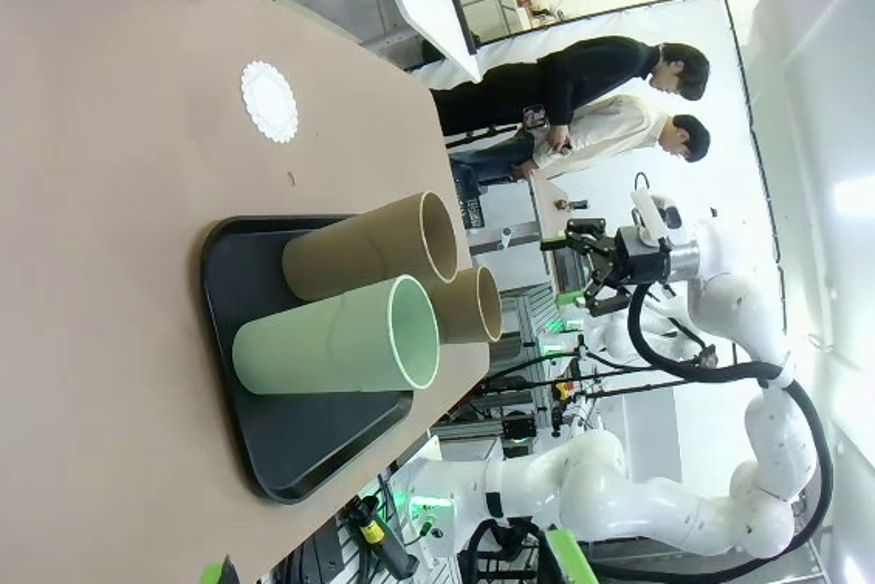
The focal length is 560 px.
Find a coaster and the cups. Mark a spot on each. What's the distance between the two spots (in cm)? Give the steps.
Coaster: pixel (271, 101), depth ≈ 54.7 cm
Cups: pixel (333, 340), depth ≈ 40.7 cm
Difference across the image ≈ 26.9 cm
Depth difference = 54.7 - 40.7 = 14.0 cm
Total distance = √(difference across the image² + depth difference²) = √(26.9² + 14.0²) = 30.3 cm
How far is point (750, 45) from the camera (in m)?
2.710
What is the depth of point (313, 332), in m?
0.418
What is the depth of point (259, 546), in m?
0.454
